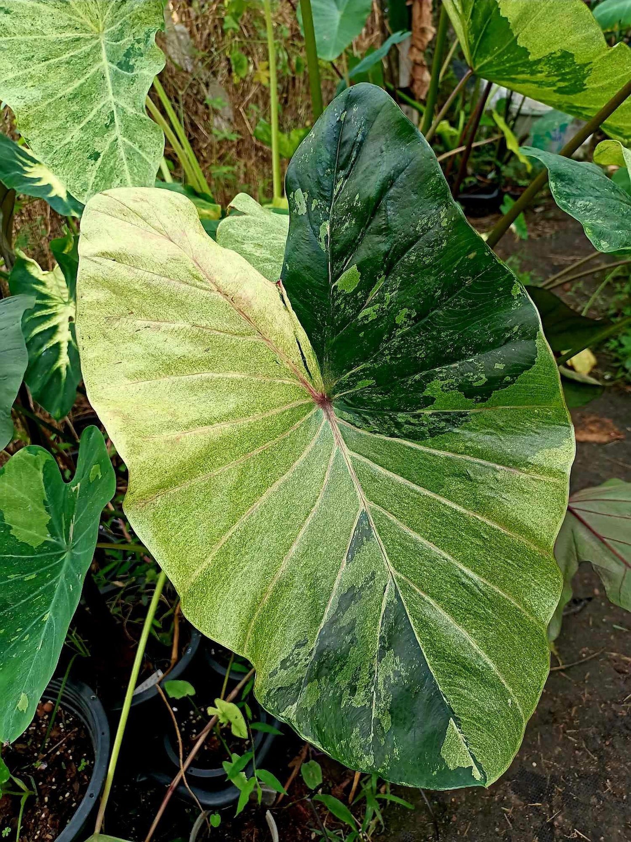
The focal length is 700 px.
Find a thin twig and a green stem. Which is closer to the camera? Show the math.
Thin twig: at (576, 662), depth ≈ 101.3 cm
Green stem: at (127, 699), depth ≈ 66.2 cm
Compare the depths: 66.2 < 101.3
Closer to the camera: green stem
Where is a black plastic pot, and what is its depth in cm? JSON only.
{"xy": [171, 674], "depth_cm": 84.3}
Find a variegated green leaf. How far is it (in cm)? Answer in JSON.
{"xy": [345, 448], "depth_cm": 52.9}
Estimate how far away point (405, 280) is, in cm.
48.5
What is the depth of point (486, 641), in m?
0.481
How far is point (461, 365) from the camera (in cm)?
49.2
